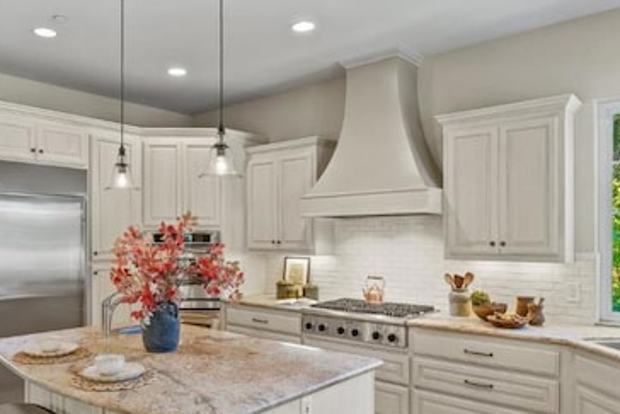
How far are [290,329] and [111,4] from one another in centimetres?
269

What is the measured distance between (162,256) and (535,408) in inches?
94.0

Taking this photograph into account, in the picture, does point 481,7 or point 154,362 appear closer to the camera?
point 154,362

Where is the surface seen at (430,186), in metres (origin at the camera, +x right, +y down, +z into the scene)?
(0.85, -0.14, 4.08)

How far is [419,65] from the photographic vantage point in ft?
15.0

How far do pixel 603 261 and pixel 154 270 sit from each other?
3003 mm

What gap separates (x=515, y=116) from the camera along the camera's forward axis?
151 inches

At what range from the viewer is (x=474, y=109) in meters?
4.11

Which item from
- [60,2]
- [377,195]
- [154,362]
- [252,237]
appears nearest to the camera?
[154,362]

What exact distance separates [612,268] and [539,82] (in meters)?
1.35

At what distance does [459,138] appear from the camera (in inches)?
159

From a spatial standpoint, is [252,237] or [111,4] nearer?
[111,4]

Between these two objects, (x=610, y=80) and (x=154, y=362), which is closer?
(x=154, y=362)

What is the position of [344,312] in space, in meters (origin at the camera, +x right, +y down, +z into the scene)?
(0.25, 0.80, 4.08)

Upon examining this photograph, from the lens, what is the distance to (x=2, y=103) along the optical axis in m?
3.91

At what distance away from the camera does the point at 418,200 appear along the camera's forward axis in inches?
159

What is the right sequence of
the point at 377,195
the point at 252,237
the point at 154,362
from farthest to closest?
the point at 252,237 > the point at 377,195 > the point at 154,362

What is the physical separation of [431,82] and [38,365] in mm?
3562

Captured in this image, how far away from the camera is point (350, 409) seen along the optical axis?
7.66ft

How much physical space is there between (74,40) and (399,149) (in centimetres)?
254

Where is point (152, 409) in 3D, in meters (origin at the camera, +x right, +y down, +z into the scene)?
(-0.51, 0.66, 1.68)

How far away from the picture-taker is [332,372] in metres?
2.24

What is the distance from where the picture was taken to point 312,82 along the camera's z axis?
16.9 feet
